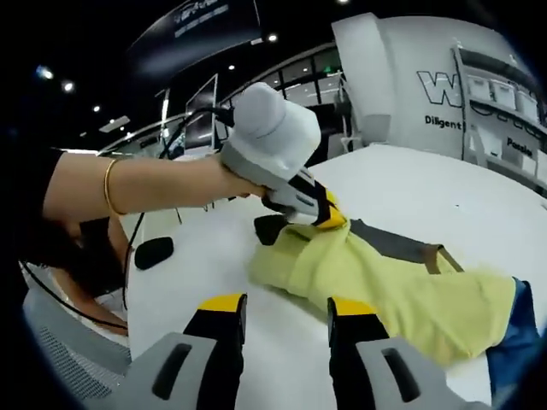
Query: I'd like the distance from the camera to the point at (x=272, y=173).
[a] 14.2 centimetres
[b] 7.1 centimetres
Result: [a] 14.2 centimetres
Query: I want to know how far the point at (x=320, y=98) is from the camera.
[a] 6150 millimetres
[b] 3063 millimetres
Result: [b] 3063 millimetres
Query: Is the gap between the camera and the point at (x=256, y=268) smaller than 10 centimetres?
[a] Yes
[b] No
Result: [b] No
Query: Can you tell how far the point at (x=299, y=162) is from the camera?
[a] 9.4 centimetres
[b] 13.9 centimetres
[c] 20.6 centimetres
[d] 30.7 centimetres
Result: [b] 13.9 centimetres
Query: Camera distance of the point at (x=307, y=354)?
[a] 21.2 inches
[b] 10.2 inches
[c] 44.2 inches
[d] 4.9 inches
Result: [d] 4.9 inches
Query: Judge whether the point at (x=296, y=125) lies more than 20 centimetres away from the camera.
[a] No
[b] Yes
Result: [a] No
